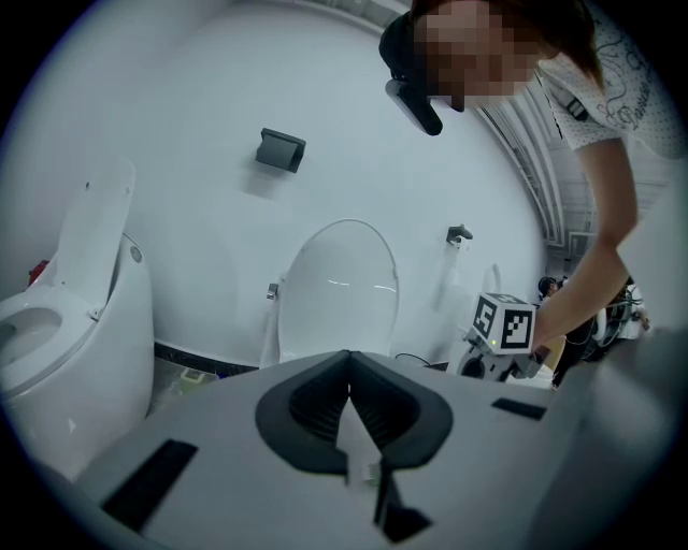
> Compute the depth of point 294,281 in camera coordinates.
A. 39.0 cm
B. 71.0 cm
A. 39.0 cm
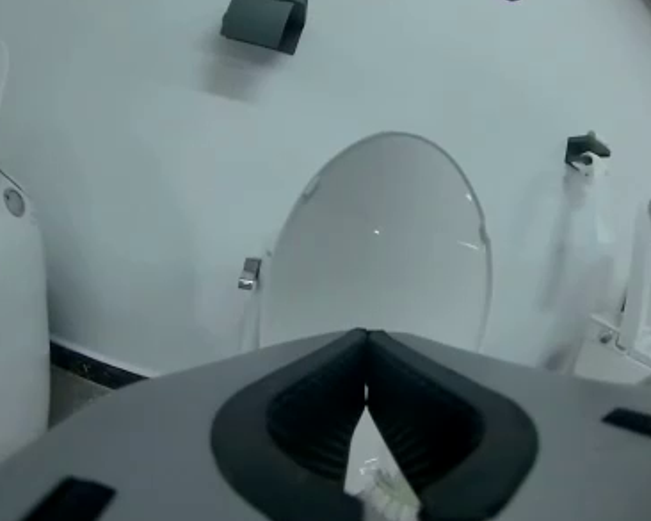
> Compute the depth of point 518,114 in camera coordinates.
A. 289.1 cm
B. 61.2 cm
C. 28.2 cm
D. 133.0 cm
B. 61.2 cm
